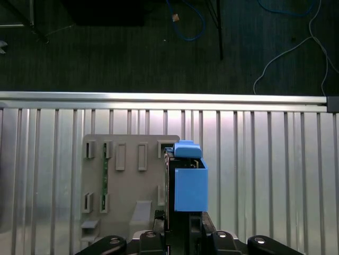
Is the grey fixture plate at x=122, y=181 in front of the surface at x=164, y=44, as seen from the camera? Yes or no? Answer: Yes.
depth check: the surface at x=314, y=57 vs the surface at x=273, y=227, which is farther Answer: The surface at x=314, y=57.
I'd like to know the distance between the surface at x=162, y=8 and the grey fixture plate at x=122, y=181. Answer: 124 cm.
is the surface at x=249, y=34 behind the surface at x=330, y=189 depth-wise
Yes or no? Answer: Yes.
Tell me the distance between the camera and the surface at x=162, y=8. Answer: 132 cm.
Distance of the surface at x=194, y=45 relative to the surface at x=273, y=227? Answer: 114 cm.
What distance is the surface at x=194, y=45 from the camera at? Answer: 132 cm.
